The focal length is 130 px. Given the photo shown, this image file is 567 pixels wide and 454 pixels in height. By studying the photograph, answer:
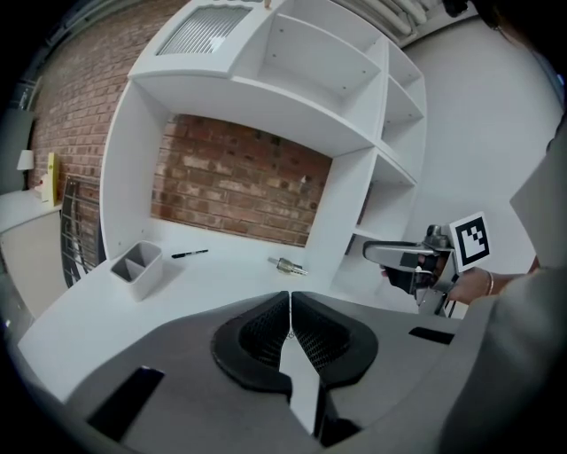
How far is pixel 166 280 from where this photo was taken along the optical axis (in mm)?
279

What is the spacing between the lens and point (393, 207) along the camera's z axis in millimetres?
487

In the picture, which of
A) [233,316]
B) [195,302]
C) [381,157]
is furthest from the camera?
[381,157]

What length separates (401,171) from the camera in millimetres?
355

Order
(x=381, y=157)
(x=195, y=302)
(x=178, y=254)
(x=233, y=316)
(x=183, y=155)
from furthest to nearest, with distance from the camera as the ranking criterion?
(x=183, y=155), (x=178, y=254), (x=381, y=157), (x=195, y=302), (x=233, y=316)

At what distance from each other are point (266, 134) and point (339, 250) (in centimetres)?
54.9

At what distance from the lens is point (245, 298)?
1.102ft

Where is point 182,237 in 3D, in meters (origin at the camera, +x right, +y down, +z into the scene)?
(-0.421, 0.044, 0.459)

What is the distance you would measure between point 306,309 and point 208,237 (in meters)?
0.52

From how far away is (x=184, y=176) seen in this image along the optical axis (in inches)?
18.56

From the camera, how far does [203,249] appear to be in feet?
1.60

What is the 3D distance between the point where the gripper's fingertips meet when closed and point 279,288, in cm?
34.8

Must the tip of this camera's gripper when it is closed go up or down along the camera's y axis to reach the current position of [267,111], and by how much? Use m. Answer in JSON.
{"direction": "up", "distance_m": 0.374}

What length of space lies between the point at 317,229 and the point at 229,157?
0.48 m

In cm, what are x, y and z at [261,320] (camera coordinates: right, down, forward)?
(-1.5, 5.7, 7.0)

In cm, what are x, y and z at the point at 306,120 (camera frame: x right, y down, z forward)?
(5.3, -29.0, 30.7)

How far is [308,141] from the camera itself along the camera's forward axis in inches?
17.46

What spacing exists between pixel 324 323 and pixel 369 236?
0.40 m

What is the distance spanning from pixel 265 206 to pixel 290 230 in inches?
6.97

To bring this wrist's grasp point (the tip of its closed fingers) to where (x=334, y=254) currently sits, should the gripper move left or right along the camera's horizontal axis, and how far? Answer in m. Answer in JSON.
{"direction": "right", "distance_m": 0.144}

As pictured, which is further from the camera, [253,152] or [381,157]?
[253,152]

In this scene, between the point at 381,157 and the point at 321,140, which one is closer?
the point at 381,157

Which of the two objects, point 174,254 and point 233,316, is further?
point 174,254

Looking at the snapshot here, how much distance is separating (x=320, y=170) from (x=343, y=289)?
55.0cm

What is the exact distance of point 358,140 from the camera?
321mm

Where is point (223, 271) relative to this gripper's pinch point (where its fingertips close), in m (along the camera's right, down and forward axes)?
(-0.222, 0.100, 0.303)

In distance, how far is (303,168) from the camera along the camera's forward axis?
0.60 meters
